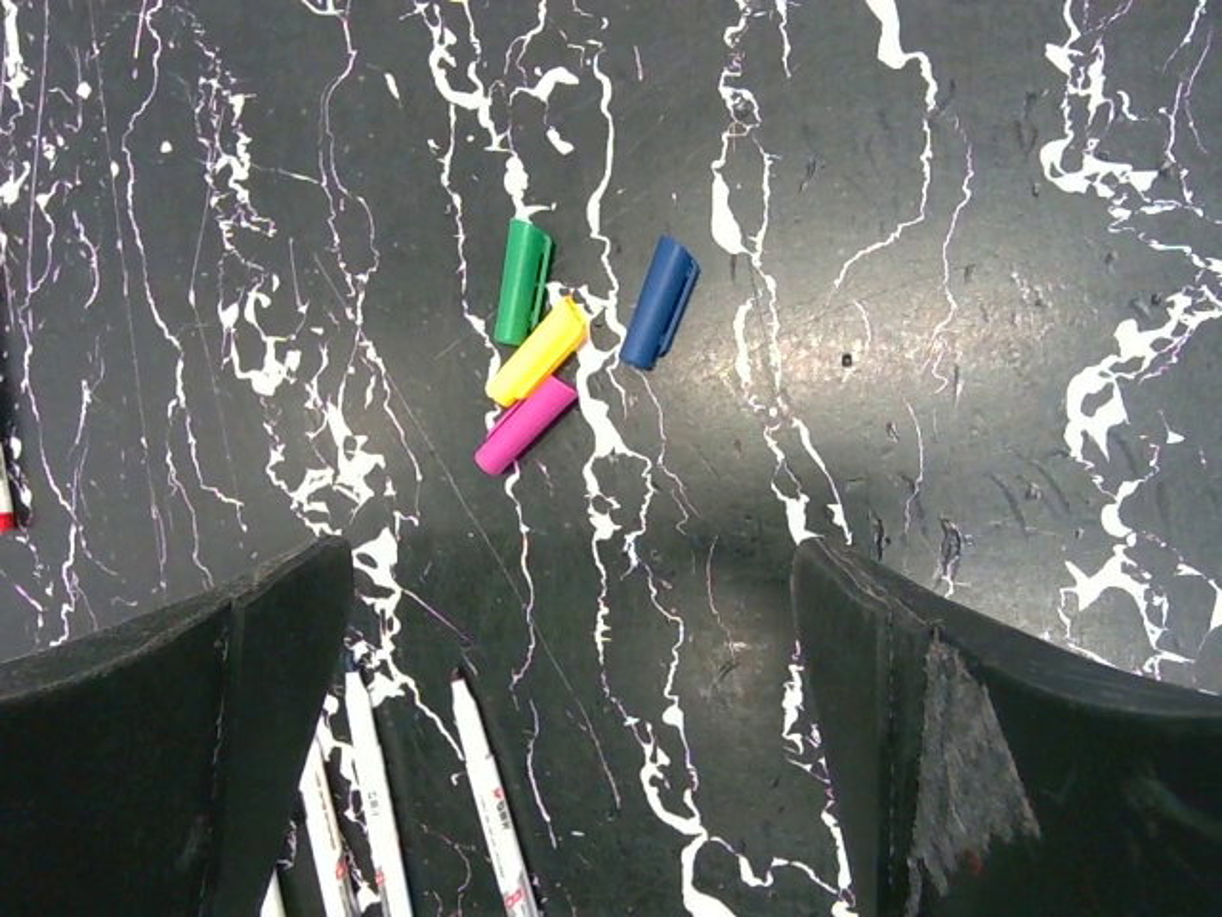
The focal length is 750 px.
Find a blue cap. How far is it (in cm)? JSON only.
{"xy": [673, 276], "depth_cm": 23.9}
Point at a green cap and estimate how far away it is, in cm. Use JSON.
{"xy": [527, 249], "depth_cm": 25.1}
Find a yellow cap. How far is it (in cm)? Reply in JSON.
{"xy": [558, 335], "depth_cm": 25.1}
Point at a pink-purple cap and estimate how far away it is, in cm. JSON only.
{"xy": [531, 415], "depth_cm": 25.3}
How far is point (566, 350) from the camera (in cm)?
25.1
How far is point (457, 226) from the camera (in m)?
0.267
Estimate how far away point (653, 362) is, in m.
0.249
